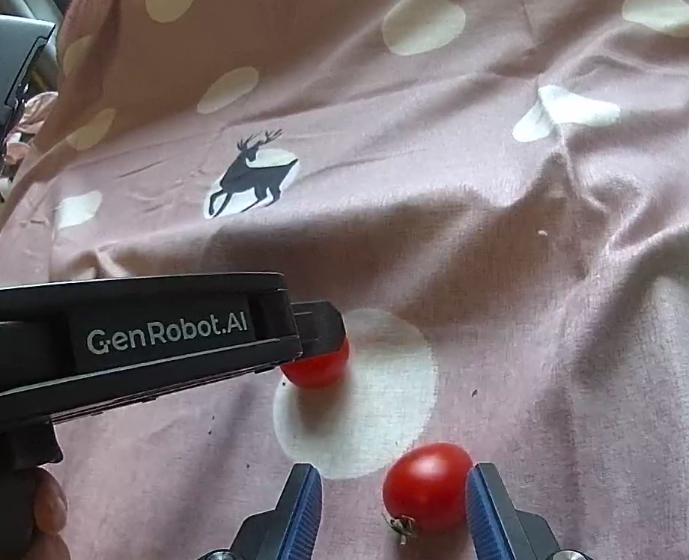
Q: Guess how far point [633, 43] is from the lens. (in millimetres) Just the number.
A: 262
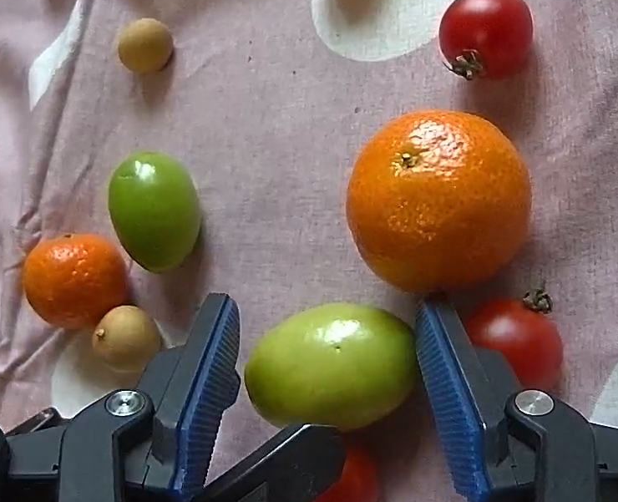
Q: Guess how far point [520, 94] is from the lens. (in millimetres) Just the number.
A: 136
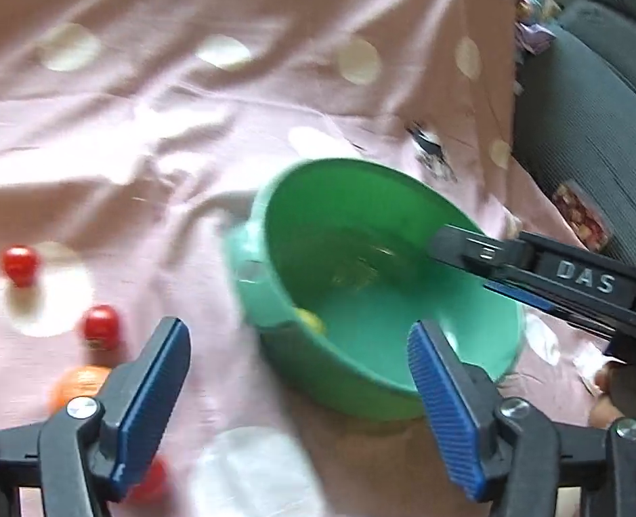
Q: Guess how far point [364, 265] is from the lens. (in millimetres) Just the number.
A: 362
